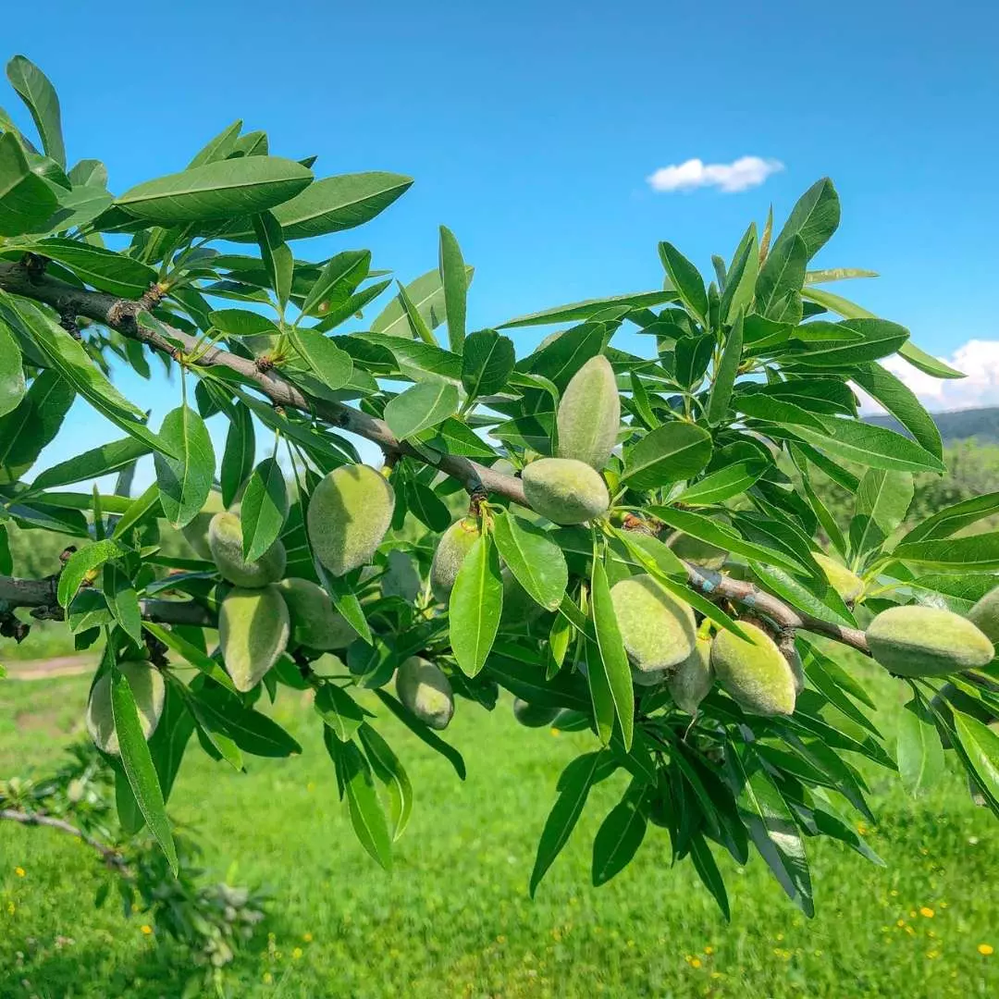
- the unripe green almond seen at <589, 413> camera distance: 41 cm
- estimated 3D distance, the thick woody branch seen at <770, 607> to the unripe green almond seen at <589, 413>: 9 cm
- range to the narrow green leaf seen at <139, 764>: 45 cm
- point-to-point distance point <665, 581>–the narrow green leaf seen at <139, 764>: 18 cm
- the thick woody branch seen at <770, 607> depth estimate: 44 cm
